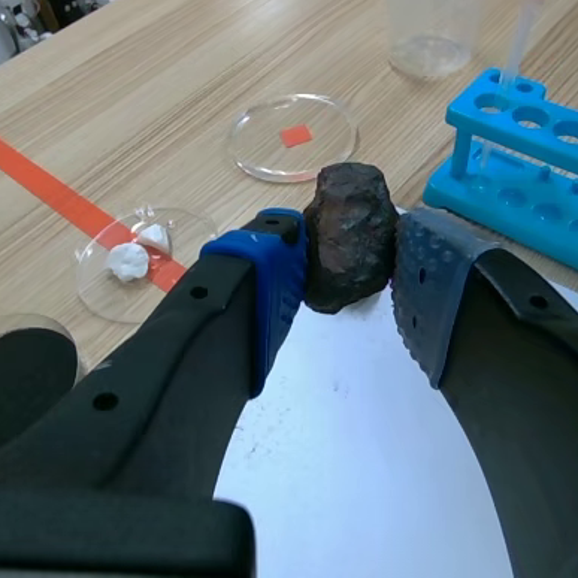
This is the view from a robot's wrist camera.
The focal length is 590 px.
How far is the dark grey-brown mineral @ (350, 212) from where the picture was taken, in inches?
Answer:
5.4 in
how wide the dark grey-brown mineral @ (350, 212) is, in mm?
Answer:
20 mm
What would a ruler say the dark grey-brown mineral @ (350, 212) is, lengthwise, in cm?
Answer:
3.4 cm
